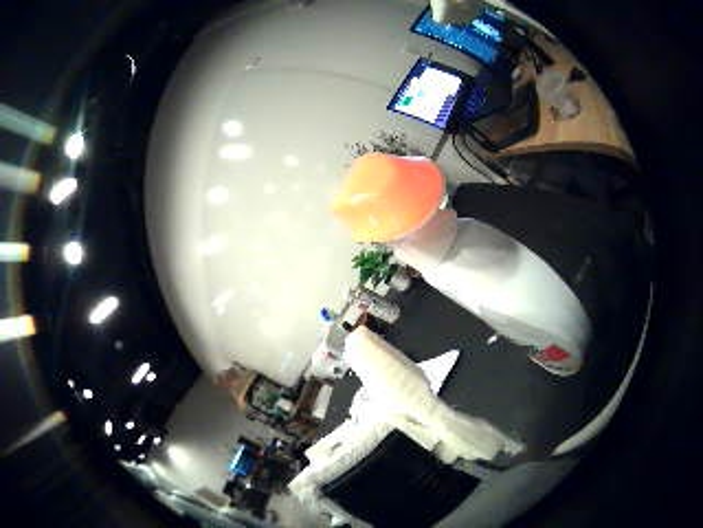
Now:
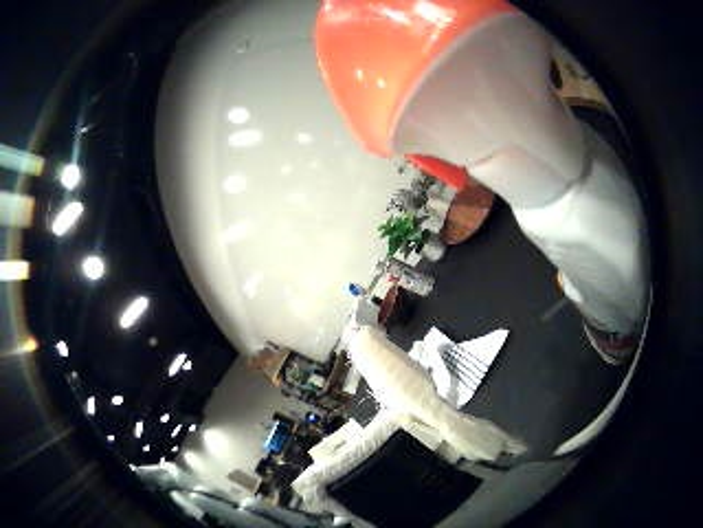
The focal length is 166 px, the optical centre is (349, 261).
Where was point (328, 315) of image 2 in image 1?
[298, 339]
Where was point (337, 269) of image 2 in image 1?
[309, 294]
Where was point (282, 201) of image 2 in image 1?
[262, 222]
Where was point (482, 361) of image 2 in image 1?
[437, 378]
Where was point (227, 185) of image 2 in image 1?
[210, 195]
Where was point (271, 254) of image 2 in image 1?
[245, 272]
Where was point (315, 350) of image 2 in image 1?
[281, 375]
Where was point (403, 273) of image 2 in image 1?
[372, 302]
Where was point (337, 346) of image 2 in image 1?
[306, 370]
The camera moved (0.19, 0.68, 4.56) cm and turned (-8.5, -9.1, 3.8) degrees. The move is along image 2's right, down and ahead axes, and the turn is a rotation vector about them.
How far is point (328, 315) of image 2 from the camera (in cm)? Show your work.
In image 1: (298, 339)
Lens distortion: too large to triangulate
Estimated depth ≈ 137.2 cm
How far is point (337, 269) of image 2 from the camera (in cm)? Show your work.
In image 1: (309, 294)
Lens distortion: small
With the camera's turn undone = (309, 294) rotated by (8.5, 9.1, -3.8) degrees = (338, 270)
Disparity in x = 338 - 337 = 1 px, too small to triangulate
Estimated depth ≈ 104.4 cm
